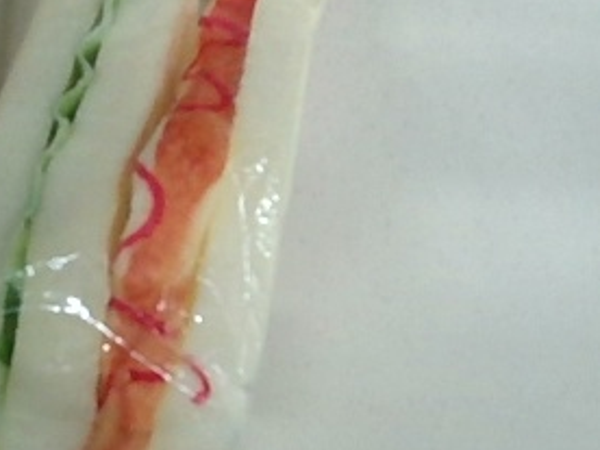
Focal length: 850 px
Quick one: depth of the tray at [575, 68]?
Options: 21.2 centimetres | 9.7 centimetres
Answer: 21.2 centimetres
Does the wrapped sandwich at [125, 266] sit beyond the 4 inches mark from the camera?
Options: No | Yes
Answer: Yes
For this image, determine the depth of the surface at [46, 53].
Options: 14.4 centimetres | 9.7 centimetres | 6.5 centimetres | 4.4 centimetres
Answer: 14.4 centimetres
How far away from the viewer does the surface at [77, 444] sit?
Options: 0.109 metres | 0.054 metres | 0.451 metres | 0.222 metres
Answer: 0.109 metres
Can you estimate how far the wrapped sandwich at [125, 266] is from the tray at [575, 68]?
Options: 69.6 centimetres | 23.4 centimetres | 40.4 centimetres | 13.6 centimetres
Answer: 13.6 centimetres
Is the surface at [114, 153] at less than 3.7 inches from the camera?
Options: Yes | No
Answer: No
